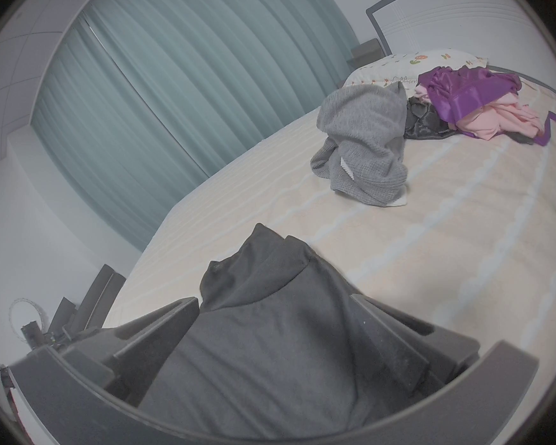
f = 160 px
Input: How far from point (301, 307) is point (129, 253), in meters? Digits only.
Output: 2.68
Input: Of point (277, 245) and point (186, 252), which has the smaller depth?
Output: point (277, 245)
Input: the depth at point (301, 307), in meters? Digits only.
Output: 0.16
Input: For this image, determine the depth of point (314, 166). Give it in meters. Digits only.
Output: 0.33
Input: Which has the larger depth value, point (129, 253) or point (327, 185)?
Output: point (129, 253)
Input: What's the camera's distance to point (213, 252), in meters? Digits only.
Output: 0.33
